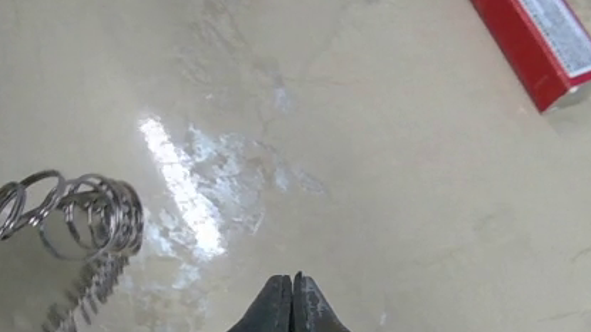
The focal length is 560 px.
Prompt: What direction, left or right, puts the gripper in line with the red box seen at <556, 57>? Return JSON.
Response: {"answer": "right"}

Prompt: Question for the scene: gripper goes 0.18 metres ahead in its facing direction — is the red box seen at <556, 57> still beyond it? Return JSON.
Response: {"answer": true}

